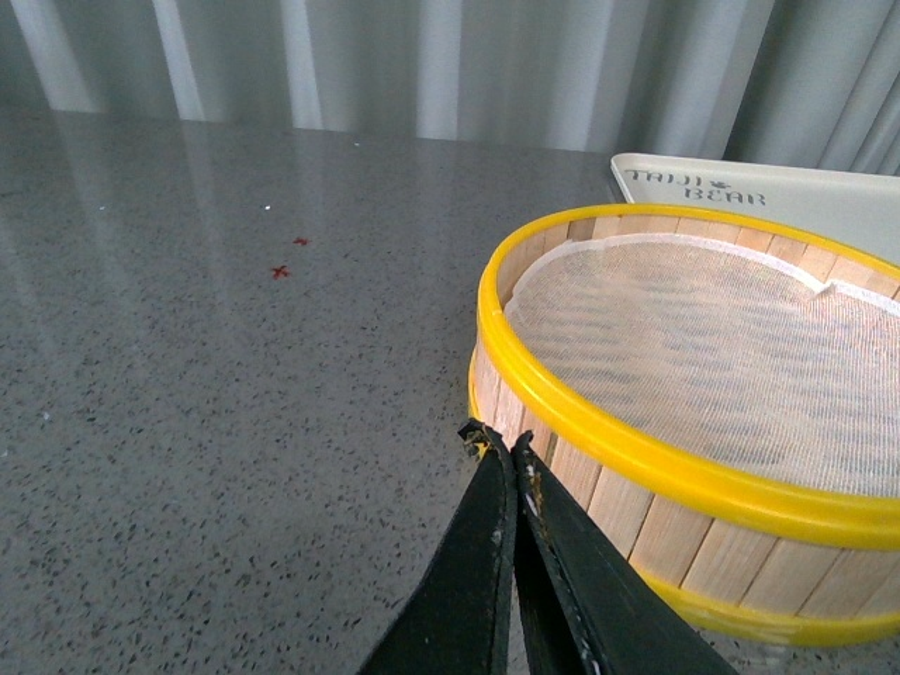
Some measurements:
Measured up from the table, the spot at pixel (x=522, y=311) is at 0.040 meters.
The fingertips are 0.103 meters off the table.
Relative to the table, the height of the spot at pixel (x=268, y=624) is 0.000 meters.
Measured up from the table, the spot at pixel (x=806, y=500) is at 0.064 meters.
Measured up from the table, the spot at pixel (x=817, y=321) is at 0.030 meters.
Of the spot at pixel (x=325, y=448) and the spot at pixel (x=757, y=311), the spot at pixel (x=757, y=311) is higher.
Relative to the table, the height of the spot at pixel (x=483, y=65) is 0.086 meters.
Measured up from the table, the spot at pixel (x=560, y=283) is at 0.037 meters.
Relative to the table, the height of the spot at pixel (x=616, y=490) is 0.044 meters.
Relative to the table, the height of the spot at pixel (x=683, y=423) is 0.027 meters.
